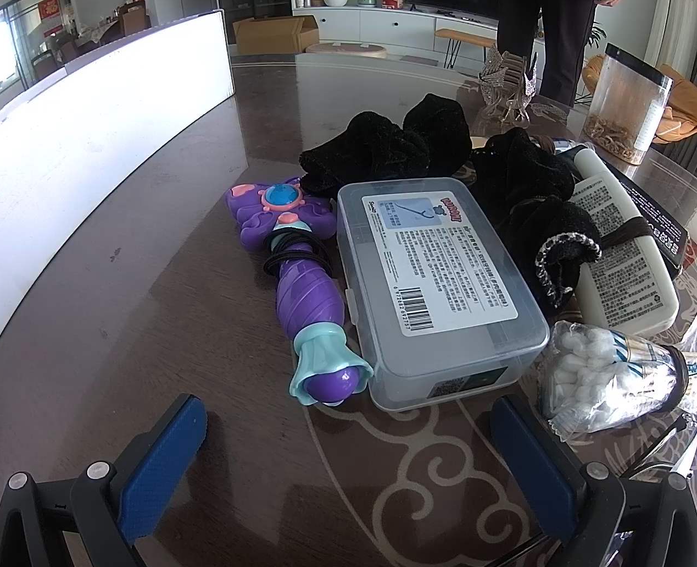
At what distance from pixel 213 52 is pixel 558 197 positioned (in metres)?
0.29

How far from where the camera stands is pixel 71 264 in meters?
0.15

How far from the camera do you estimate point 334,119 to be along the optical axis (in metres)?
0.24

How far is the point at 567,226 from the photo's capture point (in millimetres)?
93

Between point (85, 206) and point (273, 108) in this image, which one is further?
point (273, 108)

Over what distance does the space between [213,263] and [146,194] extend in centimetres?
9.3

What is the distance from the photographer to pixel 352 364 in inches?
3.39

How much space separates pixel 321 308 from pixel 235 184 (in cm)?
12.6

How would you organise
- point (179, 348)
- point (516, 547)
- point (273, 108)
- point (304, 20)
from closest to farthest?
point (516, 547) < point (179, 348) < point (273, 108) < point (304, 20)

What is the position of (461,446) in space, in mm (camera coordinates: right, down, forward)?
(37, 53, 97)

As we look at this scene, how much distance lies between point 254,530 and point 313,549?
0.76 inches

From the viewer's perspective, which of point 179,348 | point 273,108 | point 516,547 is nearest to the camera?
point 516,547

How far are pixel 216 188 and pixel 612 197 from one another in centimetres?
21.4

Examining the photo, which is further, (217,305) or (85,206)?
(85,206)

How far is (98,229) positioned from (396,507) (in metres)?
0.22

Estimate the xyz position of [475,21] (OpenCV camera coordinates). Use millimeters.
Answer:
(912, -1901, 1757)

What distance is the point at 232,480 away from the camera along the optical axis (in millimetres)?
90

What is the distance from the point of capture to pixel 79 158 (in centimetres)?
15.4

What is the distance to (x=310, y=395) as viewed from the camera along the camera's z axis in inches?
3.51

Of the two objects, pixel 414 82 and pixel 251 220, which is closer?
pixel 251 220

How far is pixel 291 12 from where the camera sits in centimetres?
216.9

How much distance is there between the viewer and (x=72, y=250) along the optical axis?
159 millimetres

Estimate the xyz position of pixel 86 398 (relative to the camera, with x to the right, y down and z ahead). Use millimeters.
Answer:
(-110, 47, 103)
